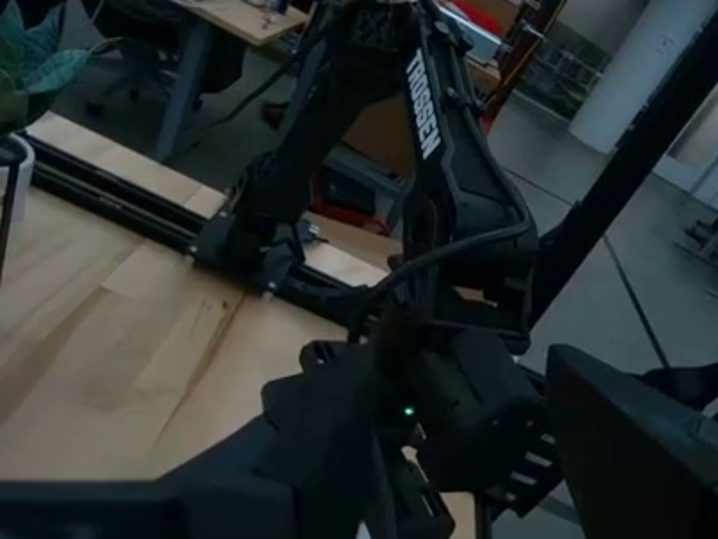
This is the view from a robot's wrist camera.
From the camera, how far is the spot at pixel (649, 13)?
=> It's roughly 528 cm from the lens.
The spot at pixel (347, 159) is how far from the camera?
=> 270 cm.
Distance of the spot at pixel (290, 217) relative to the spot at pixel (649, 13)?
=> I'd say 590 cm.
In three-dimensional space, how far apart are the spot at pixel (678, 100) and the spot at pixel (566, 415)?
=> I get 62 cm.
what depth is the spot at pixel (532, 150) at
=> Looks like 519 cm.
How far away from the viewer does the spot at pixel (566, 415) sit?
=> I'd estimate 9 cm.
